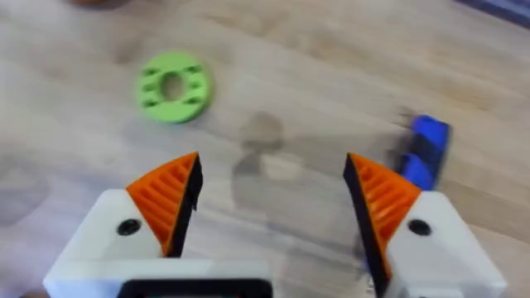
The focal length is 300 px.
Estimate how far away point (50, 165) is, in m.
0.39
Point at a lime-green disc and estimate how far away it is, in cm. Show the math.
Pixel: (170, 110)
Endpoints: (137, 87), (210, 87)
Size in pixels = 210 - 137 = 73 px
True size ~ 9.0 cm
Distance = focal length * true size / size in pixels = 300 * 9.0 / 73 = 37.0 cm
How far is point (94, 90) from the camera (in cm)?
39.4
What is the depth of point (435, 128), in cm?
36.0
